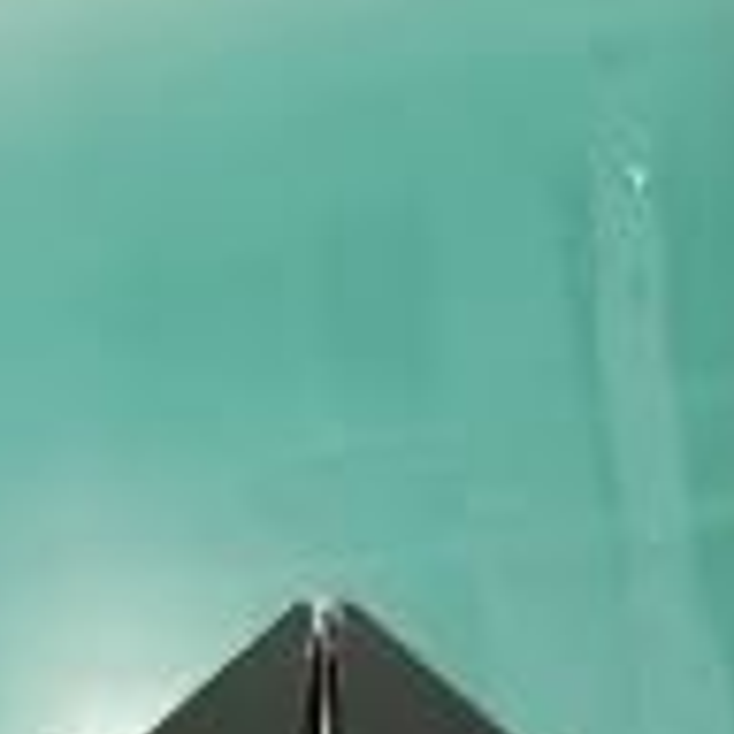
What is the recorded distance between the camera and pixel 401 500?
0.490 meters

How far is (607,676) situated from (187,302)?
163 millimetres

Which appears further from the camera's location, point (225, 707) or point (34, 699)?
point (34, 699)

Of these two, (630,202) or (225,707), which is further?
(630,202)

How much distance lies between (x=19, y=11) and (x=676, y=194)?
0.710 feet

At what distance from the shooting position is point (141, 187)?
1.740 feet

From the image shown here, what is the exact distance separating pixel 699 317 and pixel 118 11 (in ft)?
0.671

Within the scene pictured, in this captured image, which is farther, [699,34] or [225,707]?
[699,34]

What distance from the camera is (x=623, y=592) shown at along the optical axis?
471mm

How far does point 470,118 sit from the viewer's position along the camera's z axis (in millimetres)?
513

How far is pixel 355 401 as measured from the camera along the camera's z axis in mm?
500

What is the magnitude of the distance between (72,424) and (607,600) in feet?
0.539

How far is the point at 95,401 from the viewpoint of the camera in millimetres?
517

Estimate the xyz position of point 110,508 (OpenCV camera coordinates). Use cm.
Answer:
(-7.5, 4.1, 50.8)

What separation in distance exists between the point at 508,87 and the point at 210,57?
9.3cm

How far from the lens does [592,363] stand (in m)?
0.488

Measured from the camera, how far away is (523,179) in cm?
50.5

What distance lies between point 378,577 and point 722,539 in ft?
0.304

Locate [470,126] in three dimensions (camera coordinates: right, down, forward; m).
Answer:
(0.030, -0.070, 0.512)

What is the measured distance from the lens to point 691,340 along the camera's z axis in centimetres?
48.3

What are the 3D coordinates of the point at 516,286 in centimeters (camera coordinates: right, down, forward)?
(4.2, -2.3, 49.8)
